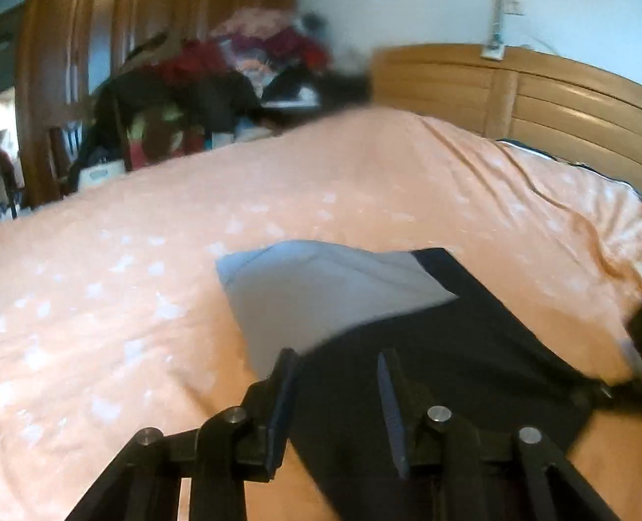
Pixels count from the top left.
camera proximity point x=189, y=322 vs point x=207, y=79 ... Point x=189, y=322.
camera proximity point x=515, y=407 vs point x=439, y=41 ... Point x=515, y=407.
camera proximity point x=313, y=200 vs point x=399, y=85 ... Point x=313, y=200.
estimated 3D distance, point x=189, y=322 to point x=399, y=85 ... 140 centimeters.
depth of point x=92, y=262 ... 40 centimeters.
